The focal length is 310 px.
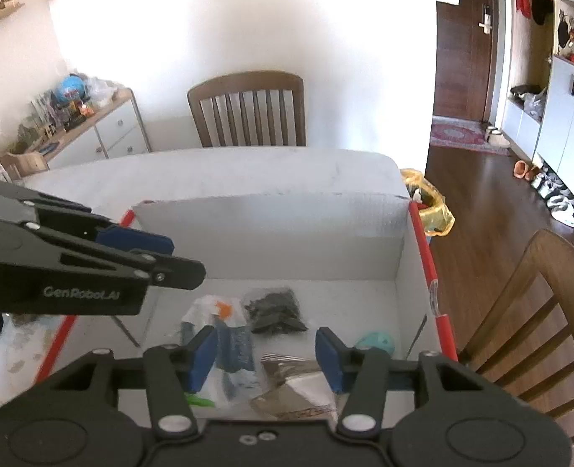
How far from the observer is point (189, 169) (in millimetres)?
568

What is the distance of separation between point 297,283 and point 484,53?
9.730 ft

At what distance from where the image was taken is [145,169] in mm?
597

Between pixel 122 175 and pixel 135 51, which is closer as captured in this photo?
pixel 122 175

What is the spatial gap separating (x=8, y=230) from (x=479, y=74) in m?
3.164

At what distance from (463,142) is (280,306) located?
2519mm

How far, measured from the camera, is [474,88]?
227.4cm

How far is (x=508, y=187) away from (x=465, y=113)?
1.074 m

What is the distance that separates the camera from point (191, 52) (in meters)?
1.075

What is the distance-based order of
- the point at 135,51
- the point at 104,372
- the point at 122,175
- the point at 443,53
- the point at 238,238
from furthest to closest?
the point at 443,53
the point at 135,51
the point at 122,175
the point at 238,238
the point at 104,372

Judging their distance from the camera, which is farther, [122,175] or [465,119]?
[465,119]

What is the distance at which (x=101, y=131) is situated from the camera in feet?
3.355

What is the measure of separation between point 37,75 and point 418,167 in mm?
1776

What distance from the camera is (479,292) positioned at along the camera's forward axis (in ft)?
3.885

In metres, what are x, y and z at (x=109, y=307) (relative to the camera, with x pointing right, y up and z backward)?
(-0.069, -0.028, -0.105)

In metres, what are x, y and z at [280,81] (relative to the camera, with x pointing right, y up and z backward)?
(-0.016, 0.555, -1.048)

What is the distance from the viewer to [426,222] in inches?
45.17

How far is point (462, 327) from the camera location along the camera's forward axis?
1.067 metres

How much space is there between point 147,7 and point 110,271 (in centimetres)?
134.7

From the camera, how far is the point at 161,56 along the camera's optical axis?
3.575 ft

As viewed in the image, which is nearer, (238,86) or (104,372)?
(104,372)

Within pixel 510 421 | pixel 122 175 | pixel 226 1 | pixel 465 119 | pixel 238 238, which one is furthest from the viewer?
pixel 465 119

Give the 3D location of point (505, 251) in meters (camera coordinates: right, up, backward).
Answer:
(1.153, -0.064, -1.345)
